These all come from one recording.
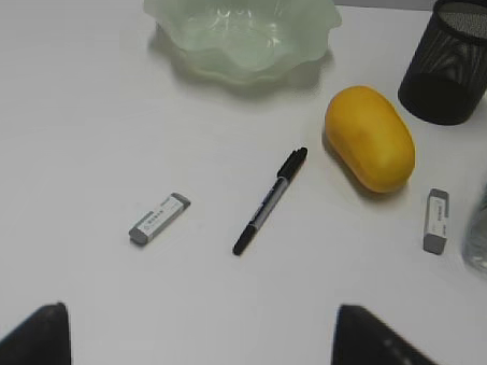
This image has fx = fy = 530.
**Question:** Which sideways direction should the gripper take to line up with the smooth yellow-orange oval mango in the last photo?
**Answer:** right

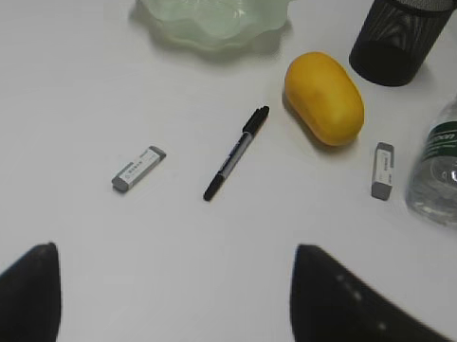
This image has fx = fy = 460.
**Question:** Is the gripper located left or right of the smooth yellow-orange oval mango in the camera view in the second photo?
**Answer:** left

